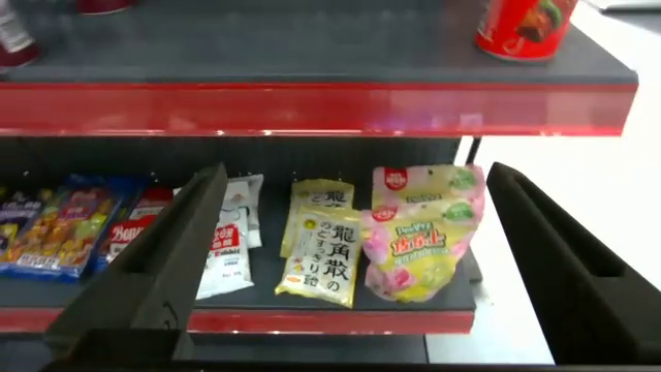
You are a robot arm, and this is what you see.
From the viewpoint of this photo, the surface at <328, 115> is 25.9 centimetres away.
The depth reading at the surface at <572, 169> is 145.3 centimetres.
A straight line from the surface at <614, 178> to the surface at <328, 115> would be 166.2 centimetres long.
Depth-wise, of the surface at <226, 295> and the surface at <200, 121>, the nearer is the surface at <200, 121>.
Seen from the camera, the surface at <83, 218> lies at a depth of 66.3 centimetres.
